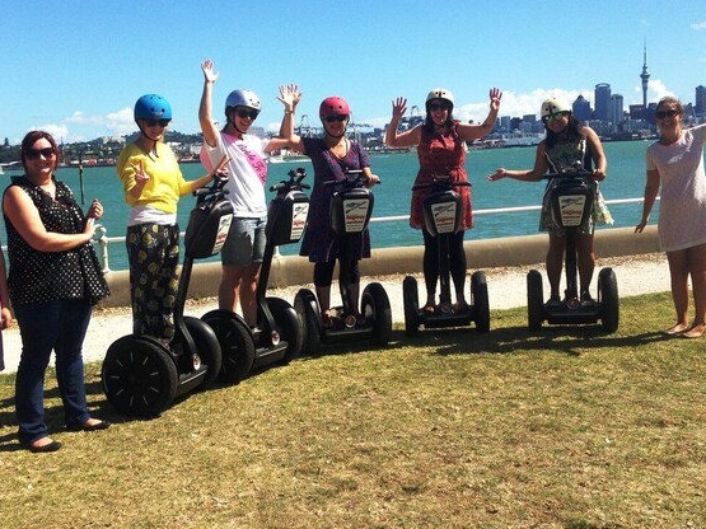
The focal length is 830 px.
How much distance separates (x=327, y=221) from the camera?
6.22m

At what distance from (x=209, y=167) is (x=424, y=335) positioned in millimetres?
2289

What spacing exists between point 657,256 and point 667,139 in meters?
5.68

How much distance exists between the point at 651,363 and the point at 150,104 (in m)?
3.70

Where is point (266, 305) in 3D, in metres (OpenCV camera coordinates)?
(-0.62, 0.29, 5.94)

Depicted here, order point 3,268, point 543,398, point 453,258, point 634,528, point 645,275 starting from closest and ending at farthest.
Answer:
point 634,528, point 3,268, point 543,398, point 453,258, point 645,275

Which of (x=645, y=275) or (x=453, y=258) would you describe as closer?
(x=453, y=258)

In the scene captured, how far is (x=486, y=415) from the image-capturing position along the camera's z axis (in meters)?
4.70

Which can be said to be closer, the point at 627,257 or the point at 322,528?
the point at 322,528

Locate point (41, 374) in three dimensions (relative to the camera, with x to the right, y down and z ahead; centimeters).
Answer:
(-168, 59, 449)

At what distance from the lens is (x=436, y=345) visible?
21.1ft

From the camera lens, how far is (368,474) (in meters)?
3.93

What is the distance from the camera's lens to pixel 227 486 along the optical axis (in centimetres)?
388

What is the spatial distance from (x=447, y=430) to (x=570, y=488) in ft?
3.04

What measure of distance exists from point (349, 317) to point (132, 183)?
7.32 ft

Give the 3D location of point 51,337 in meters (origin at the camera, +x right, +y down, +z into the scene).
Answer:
(-1.61, 0.39, 4.43)

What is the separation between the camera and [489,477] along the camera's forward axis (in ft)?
12.6

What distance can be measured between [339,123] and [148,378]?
2444 millimetres

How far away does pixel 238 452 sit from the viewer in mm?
4313

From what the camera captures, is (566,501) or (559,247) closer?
(566,501)

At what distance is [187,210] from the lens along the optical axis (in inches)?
2200

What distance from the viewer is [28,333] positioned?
439cm

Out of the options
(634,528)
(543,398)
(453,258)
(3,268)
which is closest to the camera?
(634,528)
